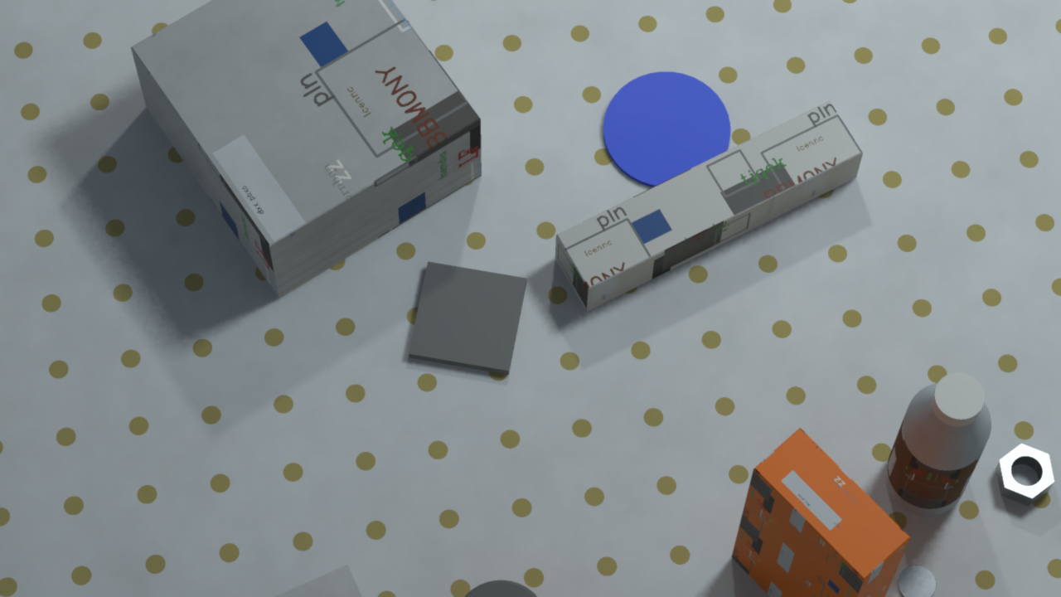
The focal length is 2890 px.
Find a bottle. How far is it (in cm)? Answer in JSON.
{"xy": [938, 445], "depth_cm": 175.8}
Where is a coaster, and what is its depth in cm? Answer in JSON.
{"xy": [665, 126], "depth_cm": 196.3}
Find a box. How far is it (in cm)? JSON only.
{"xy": [309, 123], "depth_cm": 186.6}
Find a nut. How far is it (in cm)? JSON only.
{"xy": [1029, 459], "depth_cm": 186.8}
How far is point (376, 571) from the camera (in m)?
1.847
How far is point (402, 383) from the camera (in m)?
1.895
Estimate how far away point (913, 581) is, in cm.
184.5
